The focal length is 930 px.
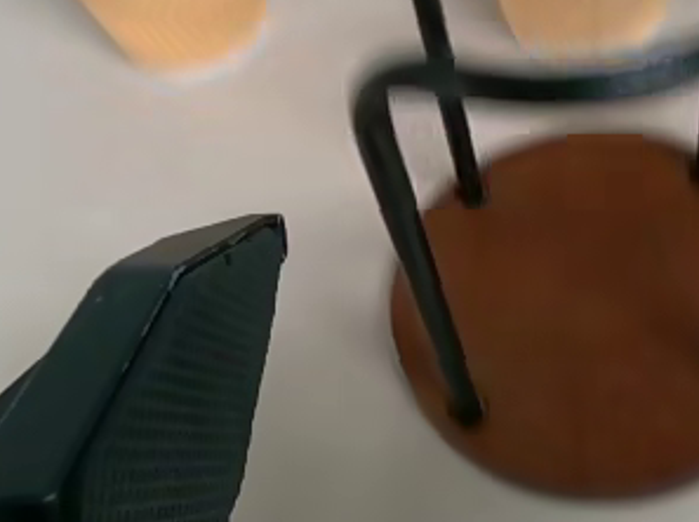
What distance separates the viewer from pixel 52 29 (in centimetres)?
35.0

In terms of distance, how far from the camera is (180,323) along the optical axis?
79 mm

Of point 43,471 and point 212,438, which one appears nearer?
point 43,471

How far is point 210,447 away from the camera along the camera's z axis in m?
0.084

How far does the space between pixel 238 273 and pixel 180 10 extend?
22.5cm

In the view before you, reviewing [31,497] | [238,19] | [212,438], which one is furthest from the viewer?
[238,19]

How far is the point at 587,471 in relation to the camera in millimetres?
205

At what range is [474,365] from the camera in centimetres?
22.4

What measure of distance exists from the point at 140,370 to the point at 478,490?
0.520 ft

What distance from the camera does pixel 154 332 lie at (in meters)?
0.075

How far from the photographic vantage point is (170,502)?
7.7cm

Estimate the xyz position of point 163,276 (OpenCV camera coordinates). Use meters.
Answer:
(-0.015, 0.001, 0.080)

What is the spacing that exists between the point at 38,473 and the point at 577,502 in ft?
0.547

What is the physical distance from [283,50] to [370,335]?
11.8 centimetres

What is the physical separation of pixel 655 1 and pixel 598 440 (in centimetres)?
13.8

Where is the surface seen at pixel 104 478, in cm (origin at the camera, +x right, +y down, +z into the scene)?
(-1.6, 1.5, 6.8)

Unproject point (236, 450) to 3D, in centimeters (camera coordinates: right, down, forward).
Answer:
(-1.0, 1.8, 9.2)

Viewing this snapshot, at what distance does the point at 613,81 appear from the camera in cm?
11.2

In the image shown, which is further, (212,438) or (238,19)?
(238,19)

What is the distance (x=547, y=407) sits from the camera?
0.214 meters

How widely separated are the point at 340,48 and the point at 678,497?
0.180 m

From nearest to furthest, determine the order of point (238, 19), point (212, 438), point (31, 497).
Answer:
point (31, 497) → point (212, 438) → point (238, 19)

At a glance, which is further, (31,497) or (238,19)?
(238,19)
